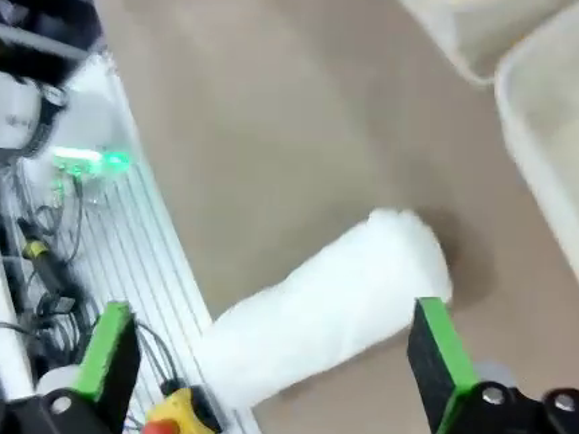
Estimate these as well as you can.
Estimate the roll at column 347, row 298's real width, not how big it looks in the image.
My estimate is 7.6 centimeters.
